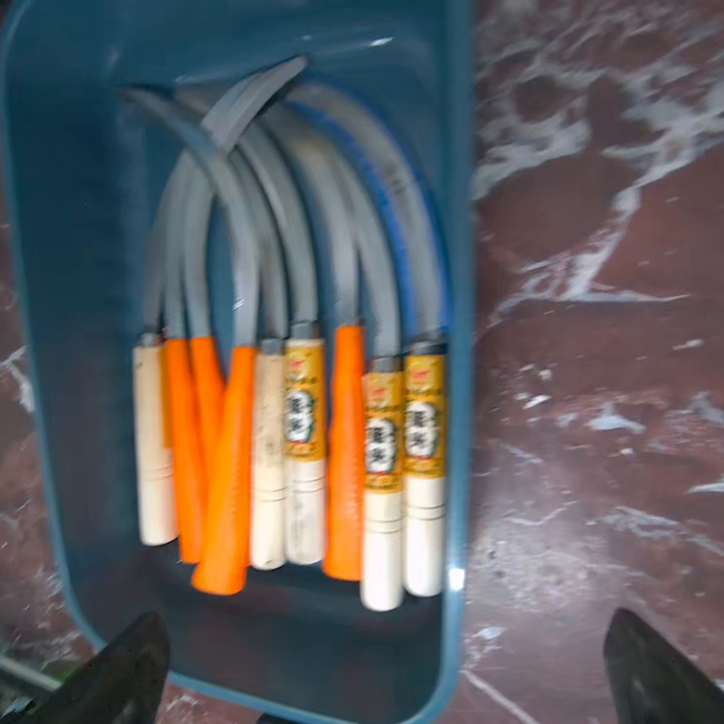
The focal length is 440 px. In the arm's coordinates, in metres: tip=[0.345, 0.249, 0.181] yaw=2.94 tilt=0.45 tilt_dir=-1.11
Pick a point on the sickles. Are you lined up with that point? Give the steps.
Sickles: pixel (298, 404)
Going straight down, the gripper lands at: (452, 486)
Error right in the picture ~ -0.095 m
Error up in the picture ~ 0.021 m
Picture right, in the arm's axes = (cos(yaw), sin(yaw)) = (cos(2.94), sin(2.94)) = (-0.980, 0.200)
Picture up, in the arm's axes = (-sin(yaw), cos(yaw)) = (-0.200, -0.980)
Move = error right * picture right + error up * picture up = -0.095 * (-0.980, 0.200) + 0.021 * (-0.200, -0.980) = (0.089, -0.040) m
Goal = tip + move = (0.345, 0.249) + (0.089, -0.040) = (0.434, 0.209) m
Length of the move = sqrt(0.089**2 + (-0.040)**2) = 0.098 m
Lined up (within 0.02 m)? 0.098 >= 0.02, so no
